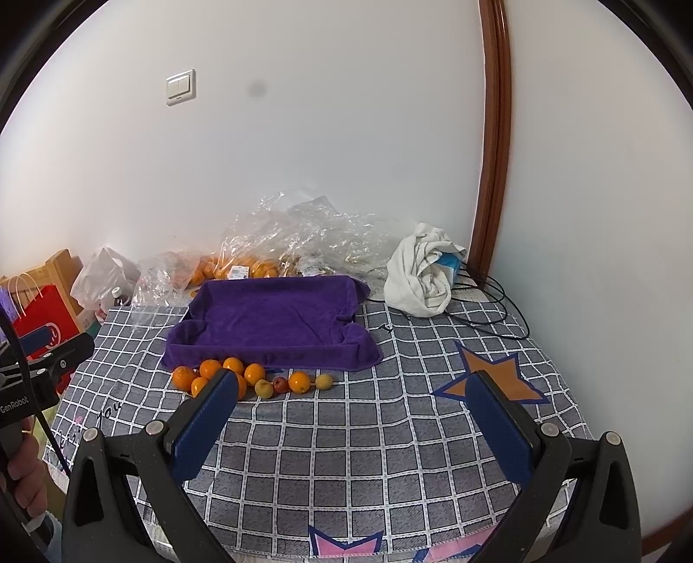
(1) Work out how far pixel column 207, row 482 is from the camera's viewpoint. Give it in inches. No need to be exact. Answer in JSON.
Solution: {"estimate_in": 9}
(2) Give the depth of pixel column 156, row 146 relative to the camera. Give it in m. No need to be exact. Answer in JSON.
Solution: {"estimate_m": 0.49}
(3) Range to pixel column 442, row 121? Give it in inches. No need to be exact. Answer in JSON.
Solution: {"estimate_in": 21}
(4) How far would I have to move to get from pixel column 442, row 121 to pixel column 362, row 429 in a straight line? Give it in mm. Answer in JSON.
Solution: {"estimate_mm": 683}
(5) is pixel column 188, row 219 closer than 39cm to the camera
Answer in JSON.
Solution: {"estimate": false}
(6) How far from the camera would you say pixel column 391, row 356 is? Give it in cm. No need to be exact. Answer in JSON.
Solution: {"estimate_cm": 42}
